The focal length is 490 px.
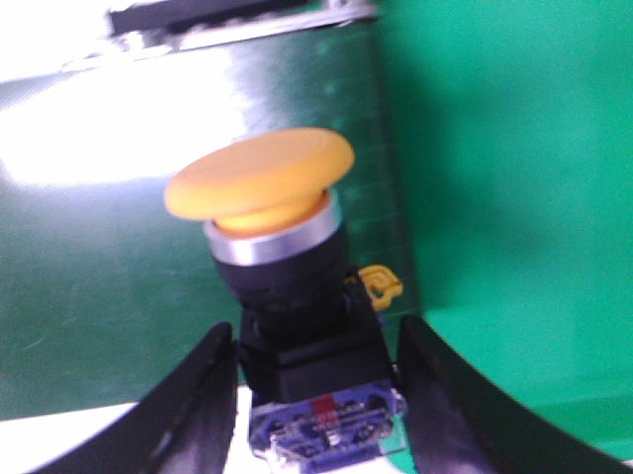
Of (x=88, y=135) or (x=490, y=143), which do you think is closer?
(x=88, y=135)

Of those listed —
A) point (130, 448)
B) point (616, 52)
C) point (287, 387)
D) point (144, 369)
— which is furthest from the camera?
point (616, 52)

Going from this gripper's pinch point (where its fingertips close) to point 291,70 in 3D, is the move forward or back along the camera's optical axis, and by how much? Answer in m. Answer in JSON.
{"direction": "forward", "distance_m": 0.081}

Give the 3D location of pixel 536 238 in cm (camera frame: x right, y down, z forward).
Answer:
(12.6, 0.7, 27.7)

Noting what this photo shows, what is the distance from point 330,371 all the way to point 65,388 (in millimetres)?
177

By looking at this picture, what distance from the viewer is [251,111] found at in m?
0.200

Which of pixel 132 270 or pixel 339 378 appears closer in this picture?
pixel 339 378

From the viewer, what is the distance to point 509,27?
249 millimetres

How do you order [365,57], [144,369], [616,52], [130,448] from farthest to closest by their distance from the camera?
[616,52] > [144,369] > [365,57] > [130,448]

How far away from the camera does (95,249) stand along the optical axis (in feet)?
0.690

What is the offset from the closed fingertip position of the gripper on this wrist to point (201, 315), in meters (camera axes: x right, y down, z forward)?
(-0.053, 0.008, 0.100)

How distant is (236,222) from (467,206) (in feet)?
0.673

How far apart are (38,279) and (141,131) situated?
0.080m

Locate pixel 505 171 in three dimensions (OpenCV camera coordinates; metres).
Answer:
(0.106, -0.030, 0.269)

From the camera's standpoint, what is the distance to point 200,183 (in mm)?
94

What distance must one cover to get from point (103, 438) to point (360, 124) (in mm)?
159

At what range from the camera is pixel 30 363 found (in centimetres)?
22.1

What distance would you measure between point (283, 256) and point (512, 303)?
231mm

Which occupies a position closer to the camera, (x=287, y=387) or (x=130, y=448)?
(x=130, y=448)

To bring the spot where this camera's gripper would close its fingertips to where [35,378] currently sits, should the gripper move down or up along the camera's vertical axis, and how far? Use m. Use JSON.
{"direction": "down", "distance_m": 0.037}

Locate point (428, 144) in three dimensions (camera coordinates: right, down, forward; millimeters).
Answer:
(62, -44, 263)

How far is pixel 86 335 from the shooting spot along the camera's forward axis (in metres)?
0.218

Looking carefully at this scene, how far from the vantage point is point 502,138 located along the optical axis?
264 mm

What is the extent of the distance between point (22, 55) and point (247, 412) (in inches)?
7.82

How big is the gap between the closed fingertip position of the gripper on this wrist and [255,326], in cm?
2.2

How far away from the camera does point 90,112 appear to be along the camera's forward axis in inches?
7.84

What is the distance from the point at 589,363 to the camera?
29.2 centimetres
